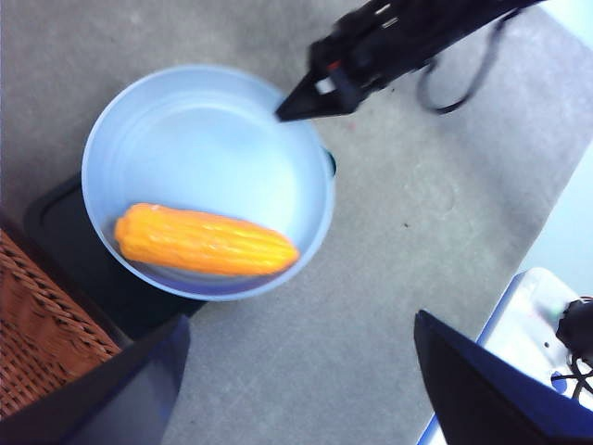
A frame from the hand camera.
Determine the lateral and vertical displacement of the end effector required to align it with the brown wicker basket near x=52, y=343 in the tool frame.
Left: 18.5 cm, down: 12.0 cm

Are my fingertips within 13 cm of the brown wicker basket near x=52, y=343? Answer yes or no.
No

